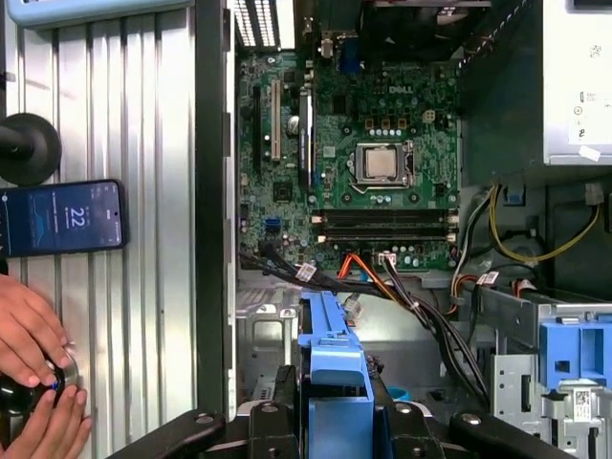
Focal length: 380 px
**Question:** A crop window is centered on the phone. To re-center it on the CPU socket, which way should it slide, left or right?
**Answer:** Right.

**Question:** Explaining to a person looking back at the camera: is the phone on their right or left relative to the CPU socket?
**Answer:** Right.

